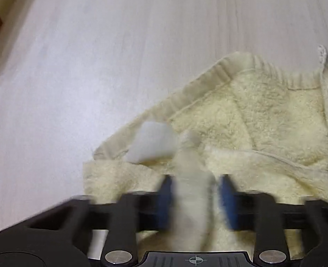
Input: Verify: pixel (153, 135) has smaller depth from the camera than pixel (12, 38). True or false?
Output: true
Input: How much distance lies between the white table seen at (142, 9) and the cream terry towel seen at (272, 110), point to point? [centimeters] A rough figure will do.
Output: about 14 cm
Input: What is the depth value of the white table seen at (142, 9)? [centimeters] A rough figure will do.
Output: about 22 cm
Input: What's the spatial distance between pixel (153, 135) and pixel (289, 85)? [centimeters] A rough figure will do.
Output: about 11 cm
Input: How far away does pixel (2, 74) sit from the point where this was shot? [centimeters] A rough figure will do.
Output: about 21 cm
Input: Is the cream terry towel seen at (272, 110) further back in the scene than pixel (202, 26)? True or false?
Output: false
Input: Say the depth of pixel (97, 77). [centimeters] A rough figure will do.
Output: about 20 cm
